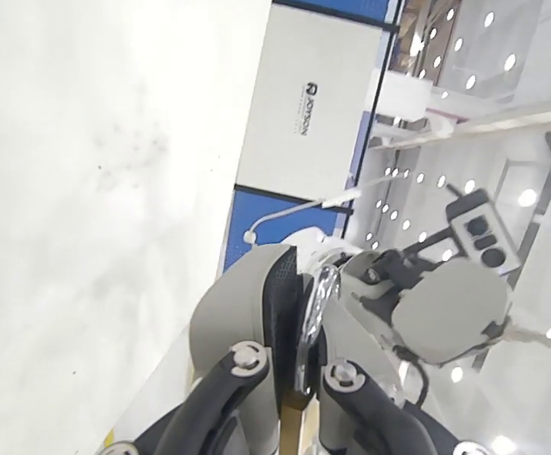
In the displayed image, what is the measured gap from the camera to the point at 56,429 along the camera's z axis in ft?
0.856

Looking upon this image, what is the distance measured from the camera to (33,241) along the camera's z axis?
0.651ft

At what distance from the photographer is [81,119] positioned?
0.215 m

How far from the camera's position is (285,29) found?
2928mm

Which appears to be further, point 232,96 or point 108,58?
point 232,96

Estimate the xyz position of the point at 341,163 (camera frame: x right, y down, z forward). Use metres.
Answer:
(0.535, -0.513, 3.050)

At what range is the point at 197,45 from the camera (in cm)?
36.1

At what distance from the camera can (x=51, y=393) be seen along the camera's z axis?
245 millimetres

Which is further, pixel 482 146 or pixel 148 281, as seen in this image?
pixel 482 146

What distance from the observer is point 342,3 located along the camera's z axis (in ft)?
9.281

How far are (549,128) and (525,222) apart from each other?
197.2 centimetres

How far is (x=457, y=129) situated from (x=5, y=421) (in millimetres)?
10433

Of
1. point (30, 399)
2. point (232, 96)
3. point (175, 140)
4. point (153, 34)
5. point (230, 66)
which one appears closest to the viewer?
point (30, 399)

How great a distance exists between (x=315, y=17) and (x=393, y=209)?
8.059 metres

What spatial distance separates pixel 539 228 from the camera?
7318mm

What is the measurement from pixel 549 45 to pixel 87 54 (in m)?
9.187

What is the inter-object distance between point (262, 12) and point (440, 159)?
10535mm

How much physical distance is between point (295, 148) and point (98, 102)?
2929mm

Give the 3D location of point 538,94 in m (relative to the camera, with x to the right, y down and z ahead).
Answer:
(5.169, -2.656, 7.111)

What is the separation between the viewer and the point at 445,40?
1010.6 cm

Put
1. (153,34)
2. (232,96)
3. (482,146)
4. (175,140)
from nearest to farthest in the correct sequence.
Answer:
(153,34) < (175,140) < (232,96) < (482,146)

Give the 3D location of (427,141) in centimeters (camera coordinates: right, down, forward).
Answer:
(421.8, -239.6, 1029.6)

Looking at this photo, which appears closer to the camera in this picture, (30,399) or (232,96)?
(30,399)
